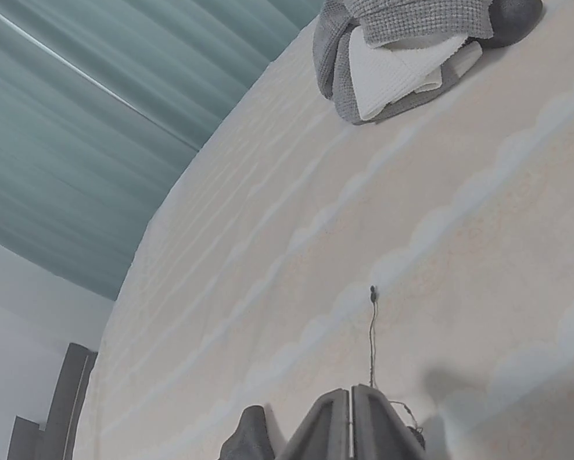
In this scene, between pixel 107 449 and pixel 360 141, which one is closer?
pixel 360 141

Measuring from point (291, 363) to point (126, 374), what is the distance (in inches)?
18.65

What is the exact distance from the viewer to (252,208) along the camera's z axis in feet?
1.115

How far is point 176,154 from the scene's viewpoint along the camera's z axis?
5.175ft

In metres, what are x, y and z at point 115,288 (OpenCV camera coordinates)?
(-1.371, 0.446, 2.244)

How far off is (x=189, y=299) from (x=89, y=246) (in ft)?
6.765

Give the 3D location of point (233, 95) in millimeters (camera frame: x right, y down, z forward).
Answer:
(-270, -635, 1378)

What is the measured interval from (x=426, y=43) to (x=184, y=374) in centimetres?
34.8

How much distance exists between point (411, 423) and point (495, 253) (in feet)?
0.250

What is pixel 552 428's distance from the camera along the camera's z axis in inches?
2.28

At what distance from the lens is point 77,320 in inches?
80.18

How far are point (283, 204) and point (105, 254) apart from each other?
2189 mm

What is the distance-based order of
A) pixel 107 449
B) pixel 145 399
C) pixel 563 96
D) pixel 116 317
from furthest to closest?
pixel 116 317 → pixel 107 449 → pixel 145 399 → pixel 563 96

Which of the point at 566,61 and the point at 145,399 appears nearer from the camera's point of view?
the point at 566,61

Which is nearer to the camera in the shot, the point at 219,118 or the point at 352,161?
the point at 352,161

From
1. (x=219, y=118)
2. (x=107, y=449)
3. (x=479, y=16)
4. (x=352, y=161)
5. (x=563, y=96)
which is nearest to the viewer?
(x=563, y=96)

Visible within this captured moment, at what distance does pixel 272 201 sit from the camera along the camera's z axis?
304 millimetres

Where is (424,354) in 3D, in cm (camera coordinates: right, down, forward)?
(5.5, 5.1, 10.8)

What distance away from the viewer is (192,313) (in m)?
0.339

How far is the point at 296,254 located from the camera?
221mm

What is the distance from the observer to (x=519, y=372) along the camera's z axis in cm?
7.5

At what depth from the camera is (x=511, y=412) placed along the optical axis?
71 millimetres

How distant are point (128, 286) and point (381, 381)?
1.068 meters
